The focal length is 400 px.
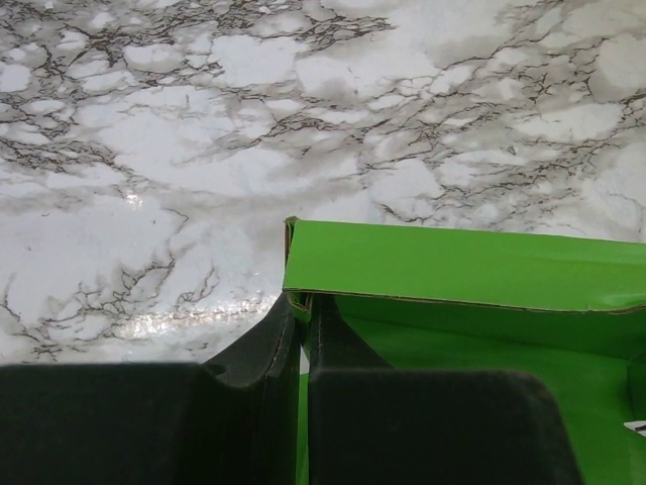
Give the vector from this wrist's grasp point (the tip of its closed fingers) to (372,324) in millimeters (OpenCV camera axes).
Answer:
(27, 14, 20)

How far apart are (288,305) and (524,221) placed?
183 mm

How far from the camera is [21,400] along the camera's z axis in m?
0.032

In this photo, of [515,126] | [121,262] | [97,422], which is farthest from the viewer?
[515,126]

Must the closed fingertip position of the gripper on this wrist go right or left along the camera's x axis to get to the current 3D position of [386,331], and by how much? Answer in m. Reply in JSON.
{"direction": "right", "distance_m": 0.032}

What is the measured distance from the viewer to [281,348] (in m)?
0.088

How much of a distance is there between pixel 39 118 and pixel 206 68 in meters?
0.110

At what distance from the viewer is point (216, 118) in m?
0.252

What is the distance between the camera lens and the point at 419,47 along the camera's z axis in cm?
27.0

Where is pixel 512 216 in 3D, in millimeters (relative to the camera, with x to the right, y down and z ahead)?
(115, -19, 242)

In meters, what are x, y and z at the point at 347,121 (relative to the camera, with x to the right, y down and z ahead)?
(0.014, -0.081, 0.254)

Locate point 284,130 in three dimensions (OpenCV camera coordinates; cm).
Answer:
(-2.6, -7.4, 25.2)

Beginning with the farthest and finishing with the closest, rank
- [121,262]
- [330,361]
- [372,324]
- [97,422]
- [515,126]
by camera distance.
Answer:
1. [515,126]
2. [121,262]
3. [372,324]
4. [330,361]
5. [97,422]

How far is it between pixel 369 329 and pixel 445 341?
0.105ft

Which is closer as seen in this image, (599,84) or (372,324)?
(372,324)

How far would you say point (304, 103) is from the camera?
257 millimetres

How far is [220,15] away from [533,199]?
0.243 meters

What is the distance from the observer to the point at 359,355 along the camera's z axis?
0.274 ft

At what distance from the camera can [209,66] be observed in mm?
262

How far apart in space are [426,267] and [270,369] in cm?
4.7

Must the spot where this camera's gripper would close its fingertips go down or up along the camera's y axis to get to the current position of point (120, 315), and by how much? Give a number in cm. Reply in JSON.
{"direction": "down", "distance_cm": 2.0}

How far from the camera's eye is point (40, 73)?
0.844 feet

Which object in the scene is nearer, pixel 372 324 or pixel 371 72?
pixel 372 324

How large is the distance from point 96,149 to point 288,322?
0.690 ft

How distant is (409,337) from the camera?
16.7 cm

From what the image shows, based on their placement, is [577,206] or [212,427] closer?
[212,427]

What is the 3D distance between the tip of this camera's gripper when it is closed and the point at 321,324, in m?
0.046
